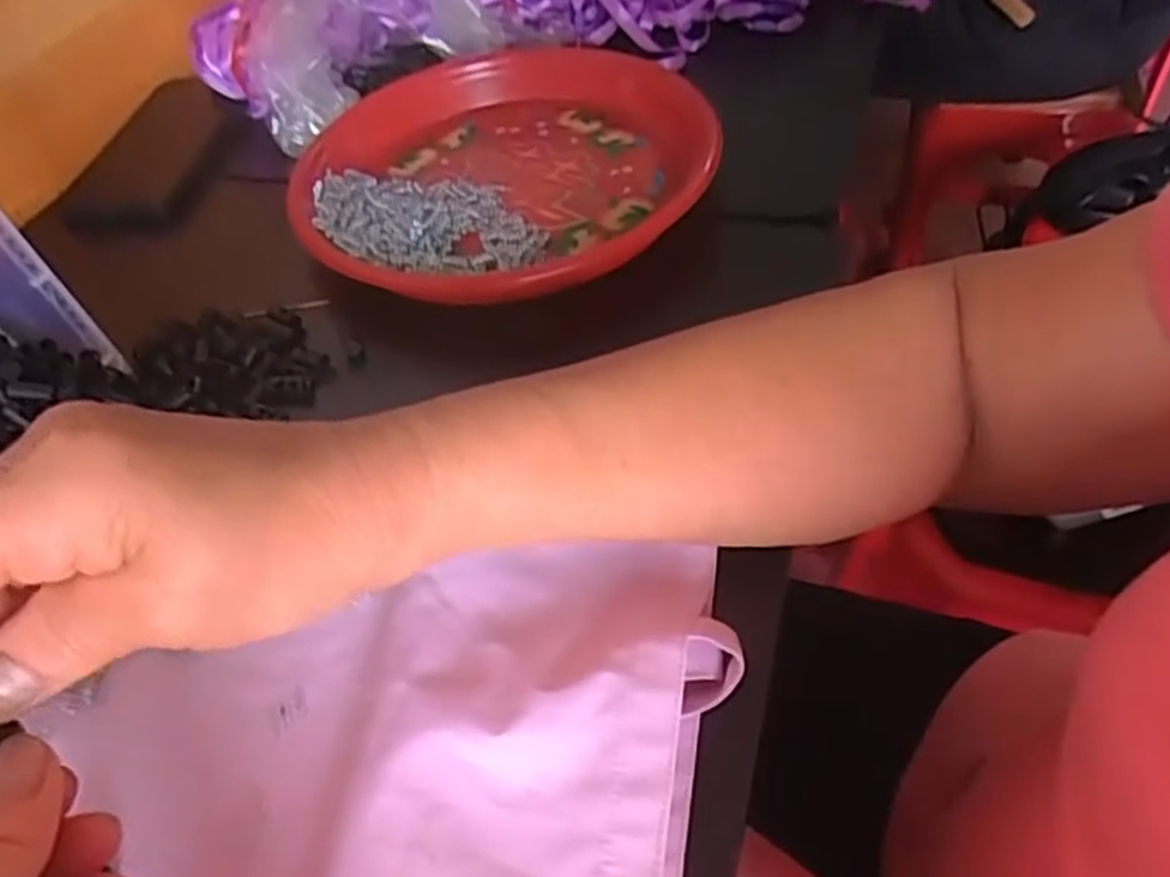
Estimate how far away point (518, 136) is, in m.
0.501
